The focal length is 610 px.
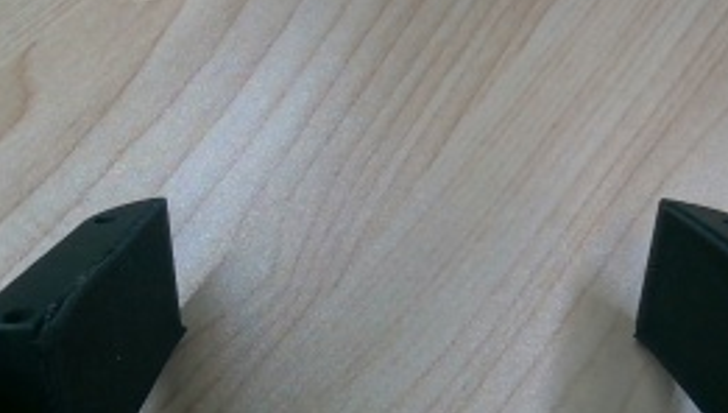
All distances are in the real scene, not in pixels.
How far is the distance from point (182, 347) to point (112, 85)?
2.34 inches

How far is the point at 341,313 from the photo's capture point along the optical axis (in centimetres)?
10.3

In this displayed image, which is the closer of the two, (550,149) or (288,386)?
(288,386)

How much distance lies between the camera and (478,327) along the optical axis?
0.102m

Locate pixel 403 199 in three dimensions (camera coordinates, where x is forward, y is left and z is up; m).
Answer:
(0.114, -0.007, 0.001)

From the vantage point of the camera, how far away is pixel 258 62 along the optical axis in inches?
5.08

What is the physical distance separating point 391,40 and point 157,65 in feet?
0.164

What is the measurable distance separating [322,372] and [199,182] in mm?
43

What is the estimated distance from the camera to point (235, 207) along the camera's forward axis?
0.369ft

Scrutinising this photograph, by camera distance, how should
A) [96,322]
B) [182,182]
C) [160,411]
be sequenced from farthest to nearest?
[182,182], [160,411], [96,322]

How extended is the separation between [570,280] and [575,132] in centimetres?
3.2

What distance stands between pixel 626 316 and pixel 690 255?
0.027 meters

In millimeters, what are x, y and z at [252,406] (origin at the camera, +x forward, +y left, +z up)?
(95, 18, -32)

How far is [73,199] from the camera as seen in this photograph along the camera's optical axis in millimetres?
113

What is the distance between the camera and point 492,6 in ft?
0.451

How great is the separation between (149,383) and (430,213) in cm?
5.7

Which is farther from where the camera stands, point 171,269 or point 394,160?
point 394,160

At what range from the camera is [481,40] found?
0.133 m

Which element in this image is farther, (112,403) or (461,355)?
(461,355)

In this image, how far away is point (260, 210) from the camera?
112 millimetres

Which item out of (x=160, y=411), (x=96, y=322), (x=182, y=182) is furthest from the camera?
(x=182, y=182)

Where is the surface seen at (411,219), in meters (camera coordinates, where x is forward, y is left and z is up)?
(0.112, -0.009, -0.002)

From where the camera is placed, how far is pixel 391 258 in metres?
0.108
